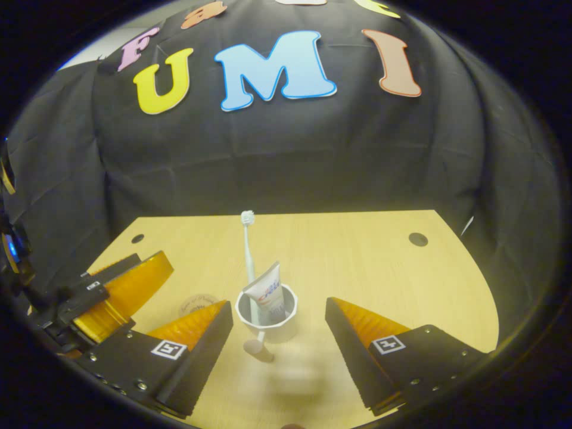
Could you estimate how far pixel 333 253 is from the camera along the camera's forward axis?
1.315ft

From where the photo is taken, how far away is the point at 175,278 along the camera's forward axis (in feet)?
1.185

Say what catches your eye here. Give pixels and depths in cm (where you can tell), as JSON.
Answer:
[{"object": "wooden desktop", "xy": [371, 268], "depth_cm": 34.8}, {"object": "upright white toothbrush", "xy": [248, 244]}, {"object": "white toothpaste tube", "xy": [265, 291], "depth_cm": 16.2}, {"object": "white cup", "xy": [279, 331], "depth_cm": 19.3}, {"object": "coaster", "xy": [197, 302], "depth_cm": 30.4}]

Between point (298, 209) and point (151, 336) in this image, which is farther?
point (298, 209)

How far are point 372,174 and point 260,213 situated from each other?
1.353ft

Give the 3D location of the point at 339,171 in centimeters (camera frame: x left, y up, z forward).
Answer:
(-16.6, 14.8, 56.2)

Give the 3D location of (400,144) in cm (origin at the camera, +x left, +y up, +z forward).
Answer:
(-35.5, 24.6, 47.7)

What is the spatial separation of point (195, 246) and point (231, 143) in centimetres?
38.1

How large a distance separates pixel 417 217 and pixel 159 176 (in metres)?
0.962

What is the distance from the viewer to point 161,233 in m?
0.525

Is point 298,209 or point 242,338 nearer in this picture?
point 242,338

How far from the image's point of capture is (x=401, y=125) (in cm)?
44.1

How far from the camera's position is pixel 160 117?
1.807 feet

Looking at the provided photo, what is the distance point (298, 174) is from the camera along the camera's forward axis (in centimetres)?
58.9

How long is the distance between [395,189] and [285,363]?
617 millimetres

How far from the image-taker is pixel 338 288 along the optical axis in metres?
0.320

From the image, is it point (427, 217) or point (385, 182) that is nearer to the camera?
point (427, 217)

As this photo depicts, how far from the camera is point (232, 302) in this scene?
12.25 inches
